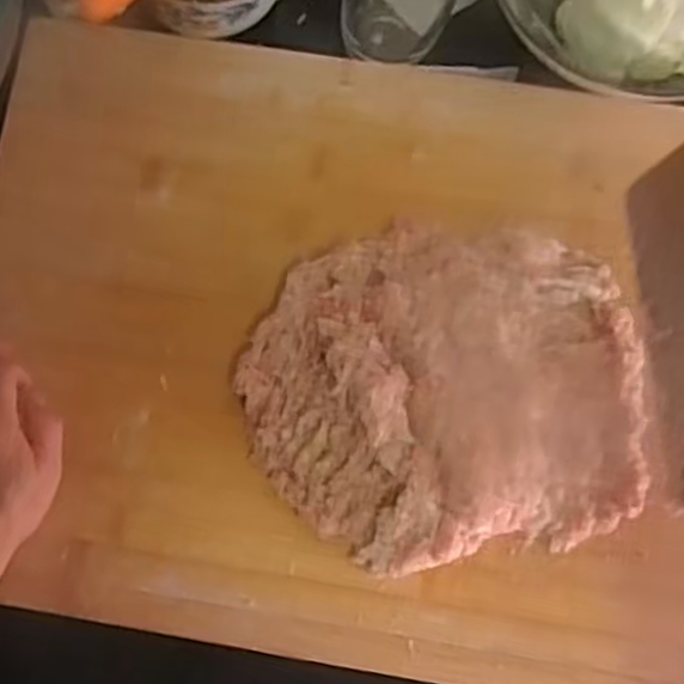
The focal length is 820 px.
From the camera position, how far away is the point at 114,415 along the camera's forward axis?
49.4 cm

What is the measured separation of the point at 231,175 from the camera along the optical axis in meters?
0.560

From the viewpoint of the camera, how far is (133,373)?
1.654ft

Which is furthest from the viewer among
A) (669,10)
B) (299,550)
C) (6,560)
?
(669,10)

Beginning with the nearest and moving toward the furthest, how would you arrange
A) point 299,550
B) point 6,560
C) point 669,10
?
1. point 6,560
2. point 299,550
3. point 669,10

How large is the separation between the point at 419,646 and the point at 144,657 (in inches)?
6.46

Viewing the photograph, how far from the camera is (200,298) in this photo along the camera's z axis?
1.730 feet

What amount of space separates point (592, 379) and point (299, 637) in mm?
238

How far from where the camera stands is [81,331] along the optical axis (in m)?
0.499

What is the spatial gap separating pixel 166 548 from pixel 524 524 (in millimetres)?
211

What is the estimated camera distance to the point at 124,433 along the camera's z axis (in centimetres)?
49.3

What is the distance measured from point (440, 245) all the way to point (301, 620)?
0.805 ft

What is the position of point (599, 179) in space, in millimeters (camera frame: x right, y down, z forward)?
(160, -100, 600)

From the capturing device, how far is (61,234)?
51.7 centimetres

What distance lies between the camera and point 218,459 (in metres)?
0.500

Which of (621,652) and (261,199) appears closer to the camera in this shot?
(621,652)

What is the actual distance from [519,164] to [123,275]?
27.1 cm

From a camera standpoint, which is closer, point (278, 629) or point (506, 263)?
point (278, 629)

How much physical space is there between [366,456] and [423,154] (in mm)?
211

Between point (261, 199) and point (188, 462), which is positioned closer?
point (188, 462)

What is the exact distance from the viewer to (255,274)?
1.772ft

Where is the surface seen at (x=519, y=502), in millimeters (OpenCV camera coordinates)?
(98, 95, 494)

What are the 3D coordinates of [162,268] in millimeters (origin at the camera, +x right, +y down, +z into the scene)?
(-118, -46, 530)
